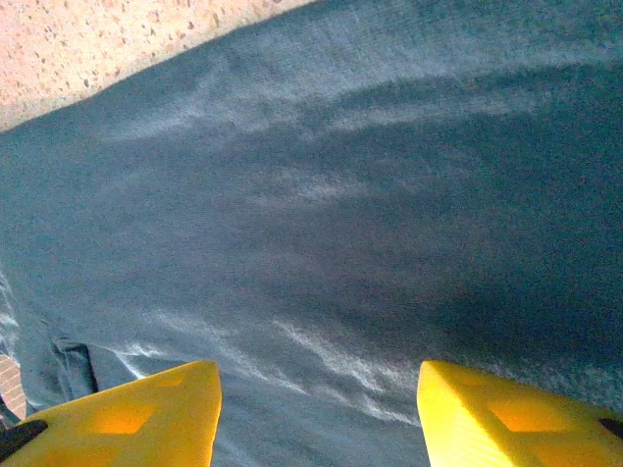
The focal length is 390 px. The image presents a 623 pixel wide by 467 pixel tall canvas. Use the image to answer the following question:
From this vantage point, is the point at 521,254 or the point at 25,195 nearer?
the point at 521,254

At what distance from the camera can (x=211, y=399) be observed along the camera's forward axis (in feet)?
0.283

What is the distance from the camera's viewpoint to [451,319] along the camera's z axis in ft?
0.341

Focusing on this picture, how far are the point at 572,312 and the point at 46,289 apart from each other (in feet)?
1.067

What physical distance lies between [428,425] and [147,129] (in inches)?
5.38

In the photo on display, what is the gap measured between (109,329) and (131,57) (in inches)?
6.78

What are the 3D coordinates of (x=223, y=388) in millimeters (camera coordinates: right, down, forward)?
(-43, 76, 187)

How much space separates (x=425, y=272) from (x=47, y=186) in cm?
21.7

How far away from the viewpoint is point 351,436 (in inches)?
5.74

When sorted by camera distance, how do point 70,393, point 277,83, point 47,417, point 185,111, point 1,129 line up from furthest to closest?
point 70,393
point 1,129
point 185,111
point 277,83
point 47,417

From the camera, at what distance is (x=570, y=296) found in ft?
0.279

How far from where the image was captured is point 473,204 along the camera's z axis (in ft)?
0.295

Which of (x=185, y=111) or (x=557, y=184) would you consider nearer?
(x=557, y=184)

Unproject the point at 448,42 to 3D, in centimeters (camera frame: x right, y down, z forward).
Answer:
(2.9, -4.0, 8.1)

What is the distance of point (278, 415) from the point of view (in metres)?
0.169

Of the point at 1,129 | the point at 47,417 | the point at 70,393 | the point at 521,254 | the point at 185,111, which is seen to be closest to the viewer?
the point at 47,417

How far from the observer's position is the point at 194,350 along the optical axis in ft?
0.617

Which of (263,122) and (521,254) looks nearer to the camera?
(521,254)

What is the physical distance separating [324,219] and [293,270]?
0.025 m

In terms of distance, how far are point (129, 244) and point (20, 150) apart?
99 millimetres

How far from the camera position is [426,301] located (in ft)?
0.349

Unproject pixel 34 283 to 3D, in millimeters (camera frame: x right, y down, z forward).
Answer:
(-213, 38, 293)

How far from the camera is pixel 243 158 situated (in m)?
0.125
